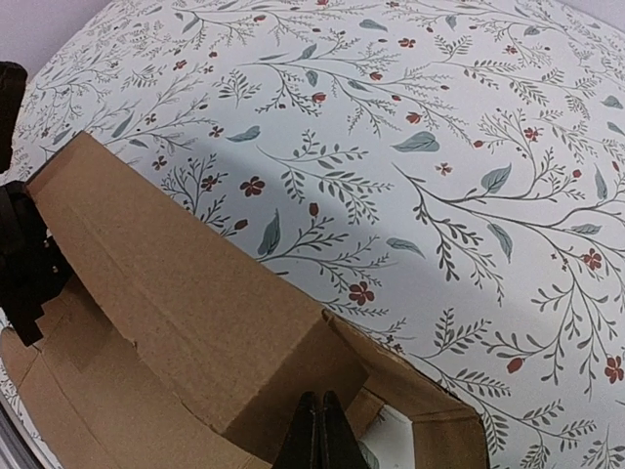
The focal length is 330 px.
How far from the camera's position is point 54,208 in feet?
0.408

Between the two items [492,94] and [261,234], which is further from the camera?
[492,94]

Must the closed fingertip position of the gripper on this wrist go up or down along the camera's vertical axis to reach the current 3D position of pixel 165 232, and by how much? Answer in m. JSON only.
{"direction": "up", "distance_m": 0.053}

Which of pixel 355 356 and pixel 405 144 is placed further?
pixel 405 144

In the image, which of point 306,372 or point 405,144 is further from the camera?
point 405,144

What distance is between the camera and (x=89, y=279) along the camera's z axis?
0.102m

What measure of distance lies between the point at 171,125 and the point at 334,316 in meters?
0.251

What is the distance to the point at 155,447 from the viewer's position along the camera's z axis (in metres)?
0.157

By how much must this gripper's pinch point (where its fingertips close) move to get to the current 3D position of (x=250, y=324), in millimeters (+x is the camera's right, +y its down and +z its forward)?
(-20, -26, 1)

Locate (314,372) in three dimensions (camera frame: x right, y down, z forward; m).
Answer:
(0.000, 0.044, 0.097)

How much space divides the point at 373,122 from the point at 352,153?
3.3 cm

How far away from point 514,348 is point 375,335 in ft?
0.275

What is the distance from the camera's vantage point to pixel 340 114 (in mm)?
244

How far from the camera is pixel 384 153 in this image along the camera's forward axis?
8.83 inches

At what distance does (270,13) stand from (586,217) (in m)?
0.374

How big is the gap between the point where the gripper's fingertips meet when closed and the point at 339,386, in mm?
16

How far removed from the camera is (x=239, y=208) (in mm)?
224

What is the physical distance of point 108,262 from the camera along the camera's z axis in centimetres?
10.6

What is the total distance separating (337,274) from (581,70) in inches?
12.77

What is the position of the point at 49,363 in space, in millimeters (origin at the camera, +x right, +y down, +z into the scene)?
(-205, 102, 188)

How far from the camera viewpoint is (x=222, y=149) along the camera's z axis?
248mm

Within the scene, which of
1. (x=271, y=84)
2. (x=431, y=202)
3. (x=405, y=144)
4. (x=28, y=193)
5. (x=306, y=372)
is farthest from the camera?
(x=271, y=84)

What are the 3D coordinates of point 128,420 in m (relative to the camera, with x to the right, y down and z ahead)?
(-0.118, 0.120, 0.166)

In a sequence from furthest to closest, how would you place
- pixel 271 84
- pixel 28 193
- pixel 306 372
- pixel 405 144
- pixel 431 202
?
pixel 271 84, pixel 405 144, pixel 431 202, pixel 28 193, pixel 306 372

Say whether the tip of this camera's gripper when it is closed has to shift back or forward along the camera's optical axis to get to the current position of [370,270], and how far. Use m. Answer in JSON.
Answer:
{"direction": "forward", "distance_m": 0.101}

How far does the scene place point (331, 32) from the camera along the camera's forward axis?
29.2 cm

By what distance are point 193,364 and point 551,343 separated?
192 mm
